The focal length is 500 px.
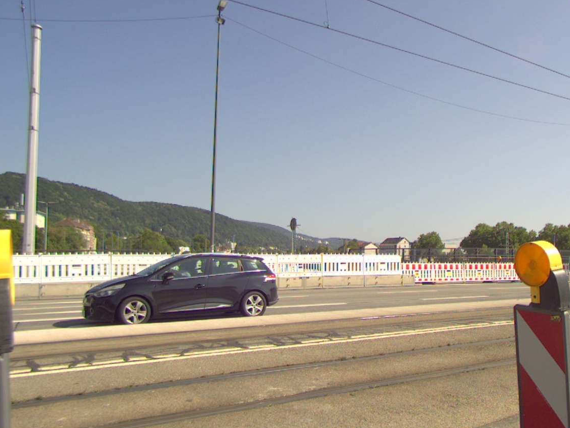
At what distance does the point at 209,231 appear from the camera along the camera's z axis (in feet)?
75.4

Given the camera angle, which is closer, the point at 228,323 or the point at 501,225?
the point at 228,323

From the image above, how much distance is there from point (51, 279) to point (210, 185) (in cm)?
800

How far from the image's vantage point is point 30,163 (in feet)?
65.6

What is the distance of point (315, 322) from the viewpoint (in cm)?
887

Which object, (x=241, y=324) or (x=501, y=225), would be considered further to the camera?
(x=501, y=225)

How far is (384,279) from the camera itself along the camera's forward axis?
75.8 ft

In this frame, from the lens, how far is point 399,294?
16.1m

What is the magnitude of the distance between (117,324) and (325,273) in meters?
13.8

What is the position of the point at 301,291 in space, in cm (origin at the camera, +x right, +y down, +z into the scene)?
(61, 265, 1776)

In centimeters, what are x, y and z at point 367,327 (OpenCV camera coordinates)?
(136, 180, 810)

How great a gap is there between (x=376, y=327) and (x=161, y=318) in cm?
400

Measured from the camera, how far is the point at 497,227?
65.1 m

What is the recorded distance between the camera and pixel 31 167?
20.0 metres

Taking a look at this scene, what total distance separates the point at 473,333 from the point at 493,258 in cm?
2597

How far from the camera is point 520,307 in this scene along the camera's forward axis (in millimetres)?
2233

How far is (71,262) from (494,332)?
14.8 m

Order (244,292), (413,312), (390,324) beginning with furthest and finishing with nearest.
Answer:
(244,292) > (413,312) > (390,324)

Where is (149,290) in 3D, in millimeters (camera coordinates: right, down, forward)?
(-2726, 1505, 10301)

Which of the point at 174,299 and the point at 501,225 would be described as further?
the point at 501,225

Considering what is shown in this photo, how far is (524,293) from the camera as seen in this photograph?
219 cm

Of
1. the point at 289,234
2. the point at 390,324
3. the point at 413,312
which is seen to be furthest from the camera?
the point at 289,234

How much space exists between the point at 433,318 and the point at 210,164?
51.7 feet
